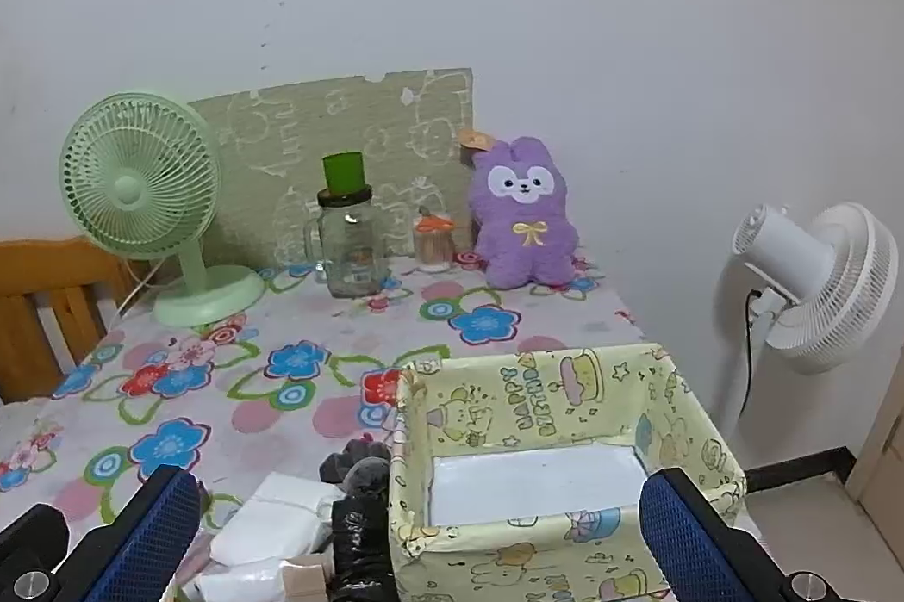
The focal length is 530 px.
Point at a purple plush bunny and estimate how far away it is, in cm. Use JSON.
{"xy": [526, 240], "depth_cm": 67.0}
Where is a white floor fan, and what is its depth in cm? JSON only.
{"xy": [832, 271], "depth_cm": 61.4}
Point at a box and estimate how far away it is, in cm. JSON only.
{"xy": [612, 404], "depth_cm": 38.4}
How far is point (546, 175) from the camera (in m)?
0.697
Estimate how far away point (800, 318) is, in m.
0.658
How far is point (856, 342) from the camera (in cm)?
56.7
